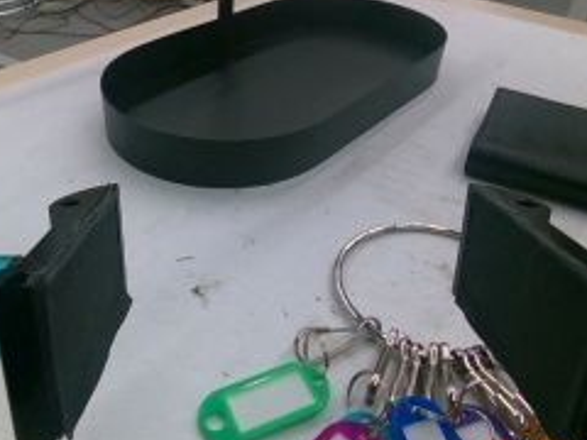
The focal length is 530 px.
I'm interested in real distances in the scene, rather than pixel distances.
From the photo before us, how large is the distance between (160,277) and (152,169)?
0.08 meters

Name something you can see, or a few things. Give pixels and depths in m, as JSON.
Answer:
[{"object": "tags", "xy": [265, 397], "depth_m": 0.190}]

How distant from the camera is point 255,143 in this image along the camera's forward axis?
0.895 ft

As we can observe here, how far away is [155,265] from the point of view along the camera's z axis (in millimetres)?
238

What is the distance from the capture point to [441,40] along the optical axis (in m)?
0.42

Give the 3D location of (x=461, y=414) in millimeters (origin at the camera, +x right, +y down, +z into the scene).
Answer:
(54, 64, 180)

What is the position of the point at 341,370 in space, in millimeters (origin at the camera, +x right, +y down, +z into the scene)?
(17, 57, 203)

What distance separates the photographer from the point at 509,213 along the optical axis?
0.318 ft

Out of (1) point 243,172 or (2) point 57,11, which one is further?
(2) point 57,11

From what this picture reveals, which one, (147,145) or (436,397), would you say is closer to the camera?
(436,397)

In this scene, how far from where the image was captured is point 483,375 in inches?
7.87

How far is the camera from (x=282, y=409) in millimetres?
186

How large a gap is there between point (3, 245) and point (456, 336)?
0.21 meters

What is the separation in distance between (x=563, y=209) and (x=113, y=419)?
251 millimetres

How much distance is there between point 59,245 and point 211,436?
11.8 centimetres

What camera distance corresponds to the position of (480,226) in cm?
10.9

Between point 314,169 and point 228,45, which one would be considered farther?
point 228,45

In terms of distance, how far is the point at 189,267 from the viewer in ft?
0.78
